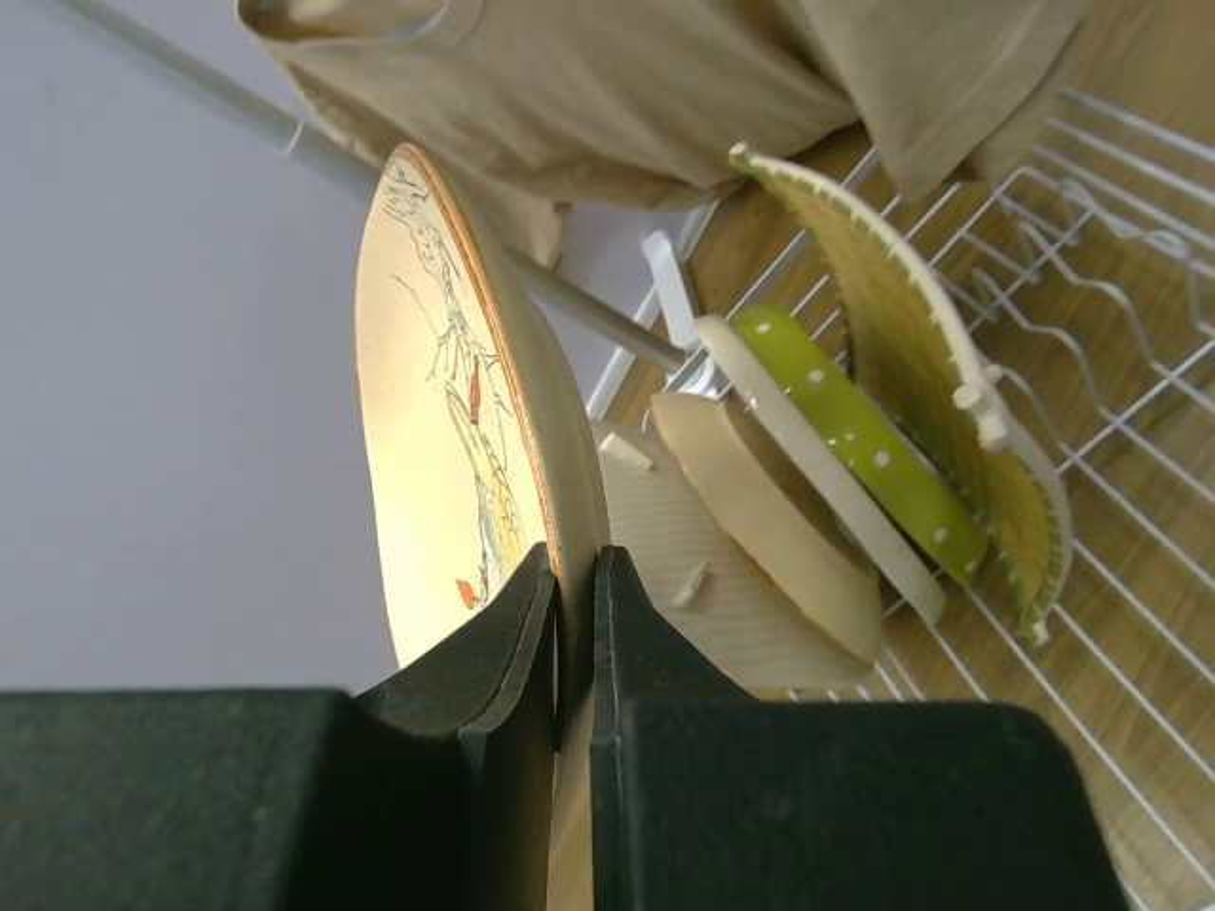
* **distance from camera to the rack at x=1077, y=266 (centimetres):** 45.1
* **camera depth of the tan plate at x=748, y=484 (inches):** 14.2
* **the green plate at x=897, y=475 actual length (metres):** 0.171
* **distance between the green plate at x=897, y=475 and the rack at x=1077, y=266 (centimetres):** 23.7
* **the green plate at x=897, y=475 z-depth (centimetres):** 32.8
